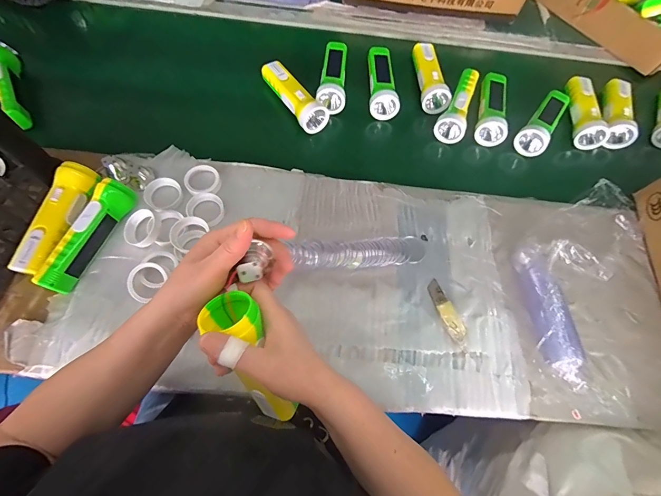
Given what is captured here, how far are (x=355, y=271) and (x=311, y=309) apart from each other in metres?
0.085

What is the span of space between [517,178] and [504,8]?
0.351 m

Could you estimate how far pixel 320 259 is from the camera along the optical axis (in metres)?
0.479

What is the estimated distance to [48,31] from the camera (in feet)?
2.225

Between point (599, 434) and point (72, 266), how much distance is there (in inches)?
27.76

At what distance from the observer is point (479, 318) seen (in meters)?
0.464

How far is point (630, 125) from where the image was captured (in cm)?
55.5

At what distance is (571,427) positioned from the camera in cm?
44.2

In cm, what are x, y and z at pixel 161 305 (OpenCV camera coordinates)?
(-15.4, 5.3, 29.9)

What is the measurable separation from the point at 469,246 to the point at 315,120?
328 millimetres

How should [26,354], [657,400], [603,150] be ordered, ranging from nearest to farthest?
[26,354] < [657,400] < [603,150]

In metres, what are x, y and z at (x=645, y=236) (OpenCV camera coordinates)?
(0.484, -0.017, 0.505)

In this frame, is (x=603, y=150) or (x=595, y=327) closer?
(x=595, y=327)

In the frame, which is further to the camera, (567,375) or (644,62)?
(644,62)

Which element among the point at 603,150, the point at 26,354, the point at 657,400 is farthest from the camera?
the point at 603,150

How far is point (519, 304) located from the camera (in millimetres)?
468

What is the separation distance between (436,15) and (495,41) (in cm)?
13.4

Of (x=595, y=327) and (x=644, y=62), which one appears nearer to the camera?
(x=595, y=327)

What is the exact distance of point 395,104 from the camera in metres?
0.583

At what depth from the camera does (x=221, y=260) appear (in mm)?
286

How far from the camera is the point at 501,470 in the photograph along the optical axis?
483mm

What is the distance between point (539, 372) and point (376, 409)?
0.263 metres

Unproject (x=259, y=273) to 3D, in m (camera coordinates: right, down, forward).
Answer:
(-0.066, 0.023, 0.305)
